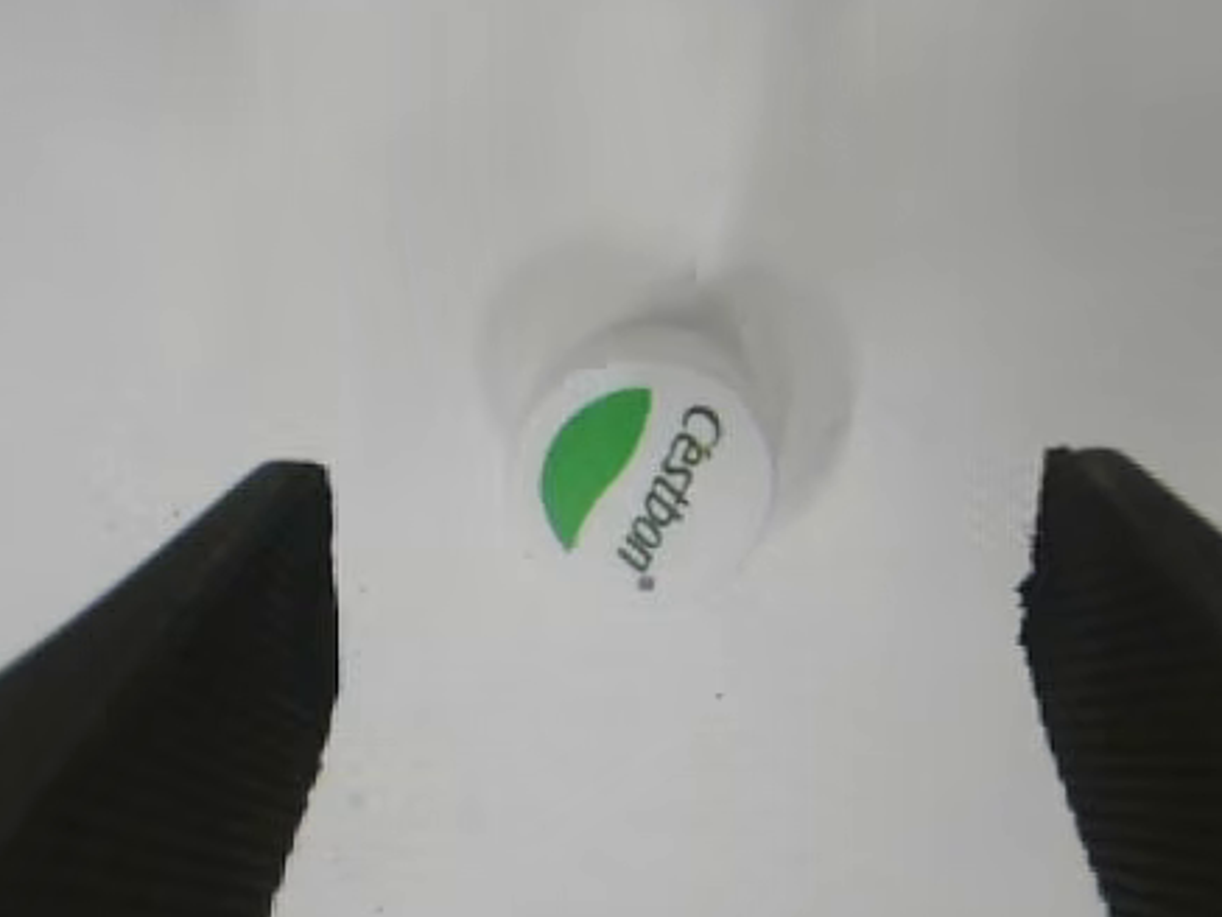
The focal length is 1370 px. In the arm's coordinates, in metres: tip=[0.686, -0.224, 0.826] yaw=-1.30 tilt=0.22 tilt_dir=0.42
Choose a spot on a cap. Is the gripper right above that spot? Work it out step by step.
Cap: at (644, 471)
Going straight down, the gripper lands at: (693, 447)
Gap right in the image ≈ -0.005 m
Gap up in the image ≈ -0.003 m
Image right, in the arm's axes = (cos(yaw), sin(yaw)) = (cos(-1.30), sin(-1.30)) = (0.267, -0.964)
Image up, in the arm's axes = (-sin(yaw), cos(yaw)) = (0.964, 0.267)
Move = gap right · image right + gap up · image up = -0.005 · (0.267, -0.964) + (-0.003) · (0.964, 0.267) = (-0.004, 0.004) m
New position = tip + move = (0.686, -0.224) + (-0.004, 0.004) = (0.682, -0.220) m
Length of the move = √((-0.004)² + 0.004²) = 0.006 m
Lined up (within 0.02 m)? 0.006 < 0.02, so yes
